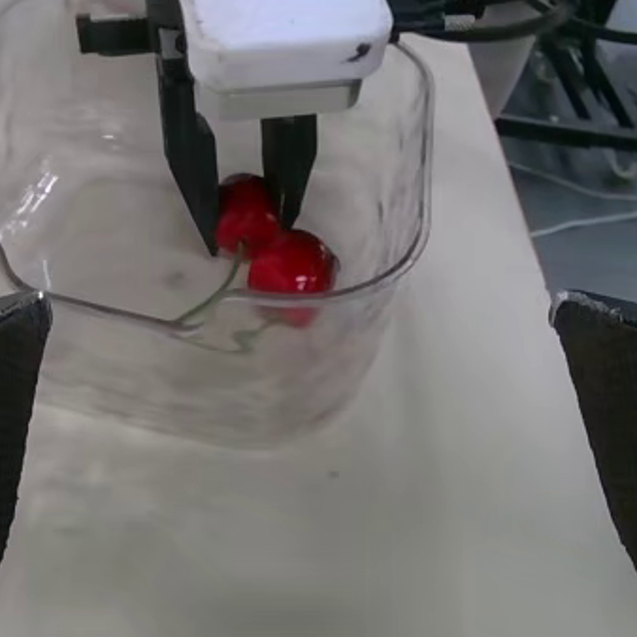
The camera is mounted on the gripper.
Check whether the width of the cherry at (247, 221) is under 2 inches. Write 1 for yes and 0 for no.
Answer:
1
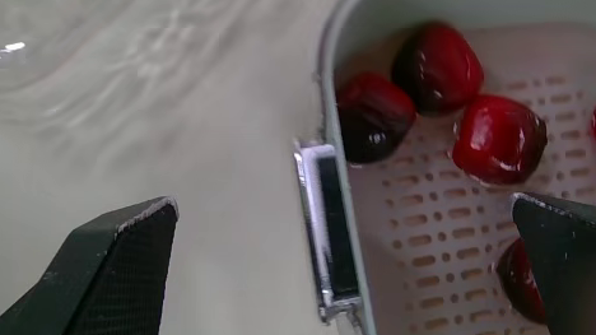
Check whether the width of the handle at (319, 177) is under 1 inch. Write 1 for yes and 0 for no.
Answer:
1
